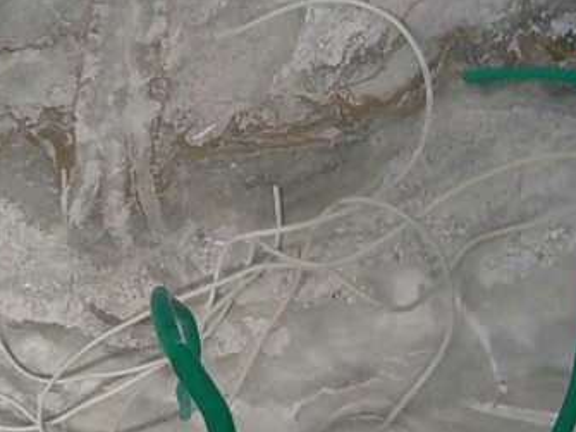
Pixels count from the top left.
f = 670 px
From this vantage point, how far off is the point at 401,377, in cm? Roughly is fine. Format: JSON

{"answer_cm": 20}

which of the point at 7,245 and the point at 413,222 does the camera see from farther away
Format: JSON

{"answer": "point at 7,245"}

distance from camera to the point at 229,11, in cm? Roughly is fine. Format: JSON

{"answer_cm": 25}

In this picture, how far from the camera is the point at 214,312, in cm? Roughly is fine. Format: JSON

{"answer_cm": 23}

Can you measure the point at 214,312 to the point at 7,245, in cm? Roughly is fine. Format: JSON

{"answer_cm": 10}

